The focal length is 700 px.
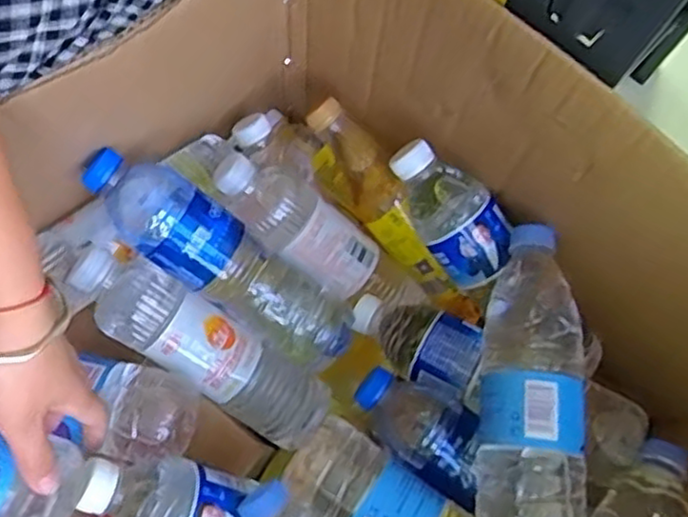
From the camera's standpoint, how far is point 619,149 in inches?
15.44

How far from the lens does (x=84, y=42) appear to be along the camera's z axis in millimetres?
348

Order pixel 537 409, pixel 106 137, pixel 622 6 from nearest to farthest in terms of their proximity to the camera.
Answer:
1. pixel 622 6
2. pixel 537 409
3. pixel 106 137

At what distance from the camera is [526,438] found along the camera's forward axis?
1.425ft

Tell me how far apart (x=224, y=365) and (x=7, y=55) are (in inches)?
10.41

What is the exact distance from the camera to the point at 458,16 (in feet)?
1.320

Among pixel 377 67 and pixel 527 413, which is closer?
pixel 527 413

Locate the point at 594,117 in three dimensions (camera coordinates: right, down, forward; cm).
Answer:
(13.8, -7.8, 38.9)

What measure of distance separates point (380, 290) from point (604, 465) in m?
0.213

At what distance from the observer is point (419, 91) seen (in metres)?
0.493

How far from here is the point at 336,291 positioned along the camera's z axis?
56.4 cm

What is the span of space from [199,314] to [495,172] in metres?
0.241

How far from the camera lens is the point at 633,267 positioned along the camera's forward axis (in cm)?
47.1

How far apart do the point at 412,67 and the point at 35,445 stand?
0.332m

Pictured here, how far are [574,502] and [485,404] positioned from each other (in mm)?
76

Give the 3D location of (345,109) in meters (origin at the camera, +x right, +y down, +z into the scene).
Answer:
(0.001, -0.123, 0.571)

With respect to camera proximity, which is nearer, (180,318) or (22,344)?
(22,344)

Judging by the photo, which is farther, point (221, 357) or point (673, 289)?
point (221, 357)

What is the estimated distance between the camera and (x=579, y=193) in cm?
46.1

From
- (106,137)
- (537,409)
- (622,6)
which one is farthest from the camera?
(106,137)

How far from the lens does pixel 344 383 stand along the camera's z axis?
58.8 cm

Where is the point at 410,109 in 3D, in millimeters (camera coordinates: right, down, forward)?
(49, -111, 516)

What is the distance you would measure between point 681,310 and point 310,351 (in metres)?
0.261
